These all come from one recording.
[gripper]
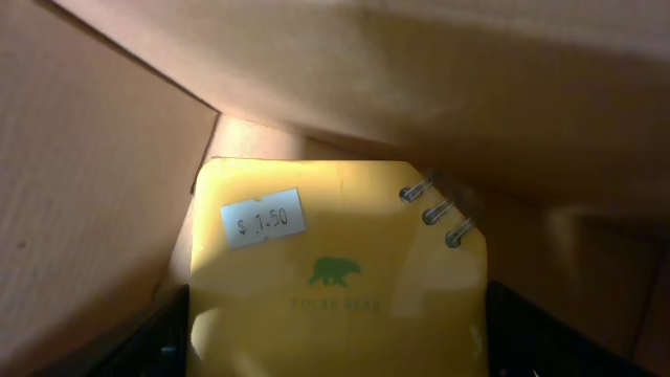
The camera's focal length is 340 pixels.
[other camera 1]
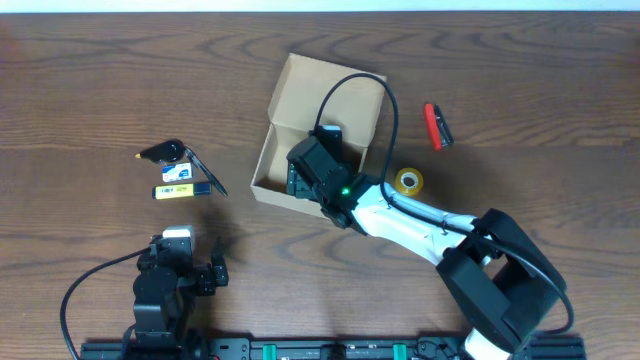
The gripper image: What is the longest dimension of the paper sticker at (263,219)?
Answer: 0.8 inches
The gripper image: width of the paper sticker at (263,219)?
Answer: 0.4 inches
